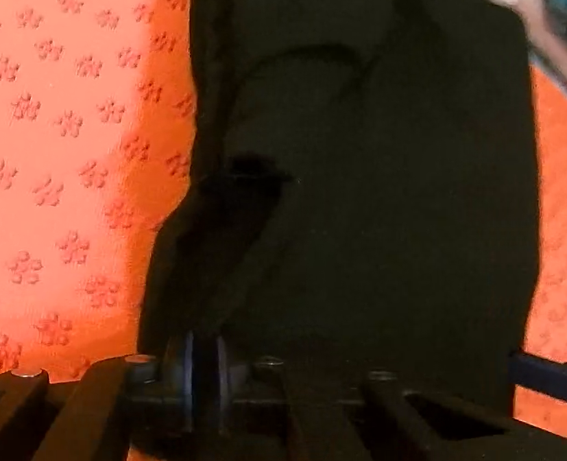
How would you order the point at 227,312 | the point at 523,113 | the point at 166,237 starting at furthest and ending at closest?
the point at 523,113, the point at 166,237, the point at 227,312

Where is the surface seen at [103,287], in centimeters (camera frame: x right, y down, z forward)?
(-6.1, 2.0, 16.7)

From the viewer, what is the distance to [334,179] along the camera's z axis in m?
0.21

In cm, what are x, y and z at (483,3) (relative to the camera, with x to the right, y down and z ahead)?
(12.6, -13.4, 27.4)

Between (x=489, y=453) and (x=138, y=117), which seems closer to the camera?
(x=489, y=453)

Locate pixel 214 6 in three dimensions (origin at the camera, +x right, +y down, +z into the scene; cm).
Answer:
(-2.8, -9.9, 21.2)

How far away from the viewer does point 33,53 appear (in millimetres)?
176

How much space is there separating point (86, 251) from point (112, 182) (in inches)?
1.15

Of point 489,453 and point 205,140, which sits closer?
point 489,453

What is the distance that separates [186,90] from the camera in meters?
0.22

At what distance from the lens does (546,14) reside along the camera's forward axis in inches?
18.73

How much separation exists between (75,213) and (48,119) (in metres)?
0.04

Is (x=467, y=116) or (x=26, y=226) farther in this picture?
(x=467, y=116)

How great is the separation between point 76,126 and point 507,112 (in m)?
0.22

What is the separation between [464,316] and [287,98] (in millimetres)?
134

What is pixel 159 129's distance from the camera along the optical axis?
20.2 cm

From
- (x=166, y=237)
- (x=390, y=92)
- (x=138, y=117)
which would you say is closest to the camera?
(x=166, y=237)

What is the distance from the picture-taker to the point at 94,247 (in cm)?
17.0

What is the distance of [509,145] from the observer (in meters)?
0.26

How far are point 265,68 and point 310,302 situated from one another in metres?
0.09

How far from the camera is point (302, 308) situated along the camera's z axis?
6.30 inches

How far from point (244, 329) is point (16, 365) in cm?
7.3

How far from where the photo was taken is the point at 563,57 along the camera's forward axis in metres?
0.52
